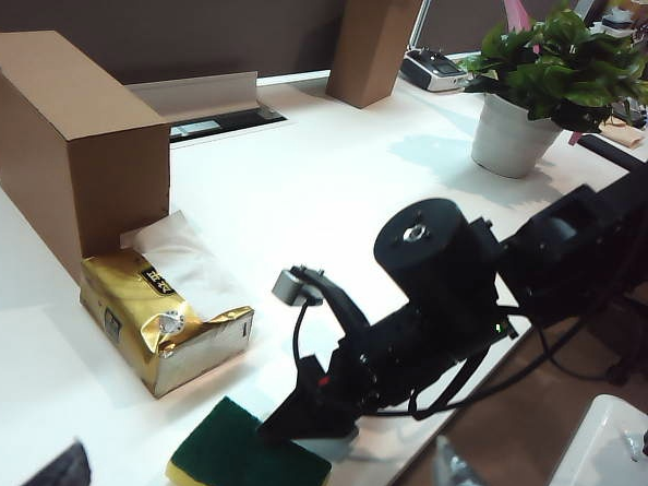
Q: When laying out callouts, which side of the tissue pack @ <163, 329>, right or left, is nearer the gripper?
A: Right.
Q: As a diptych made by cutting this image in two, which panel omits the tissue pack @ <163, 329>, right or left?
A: Right.
